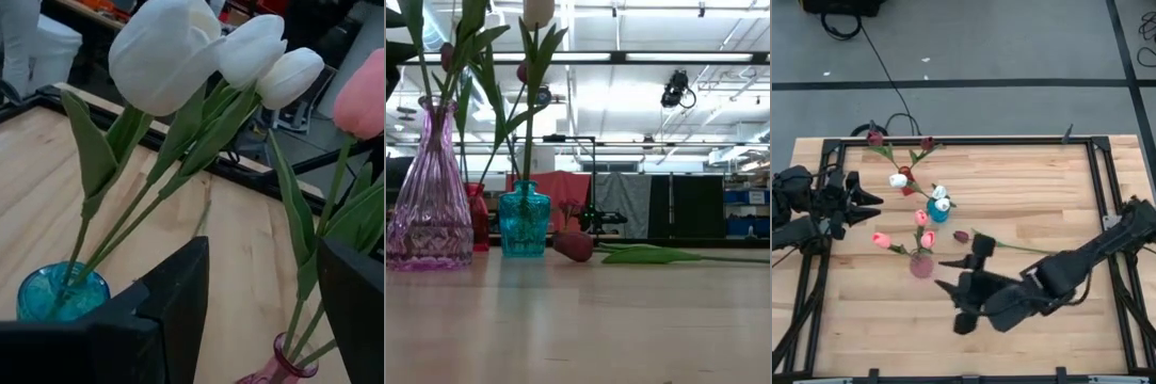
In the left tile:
To line the gripper up with the teal vase at [61, 293], it should move 14.7 centimetres left and 10.9 centimetres down.
The teal vase at [61, 293] lies ahead of the gripper tips, along the gripper axis, by 12.9 centimetres.
